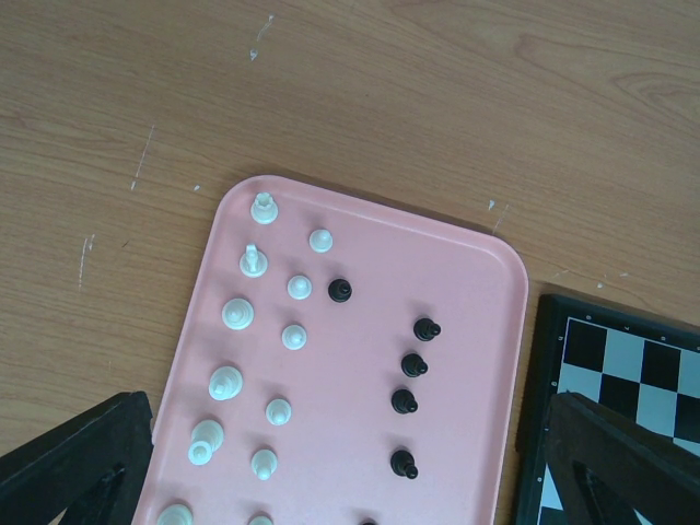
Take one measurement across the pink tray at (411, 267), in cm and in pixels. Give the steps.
True size: about 22.1 cm
Edges: (179, 343), (507, 416)
Size in pixels = sqrt((507 - 179)^2 + (416 - 343)^2) = 336 px
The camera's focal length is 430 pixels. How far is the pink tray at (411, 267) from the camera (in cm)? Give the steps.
Depth = focal length * true size / size in pixels = 430 * 22.1 / 336 = 28.3 cm
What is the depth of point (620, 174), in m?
0.346
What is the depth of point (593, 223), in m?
0.335
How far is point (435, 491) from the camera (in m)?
0.280
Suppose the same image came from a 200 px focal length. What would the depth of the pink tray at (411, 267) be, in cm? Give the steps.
Depth = focal length * true size / size in pixels = 200 * 22.1 / 336 = 13.2 cm
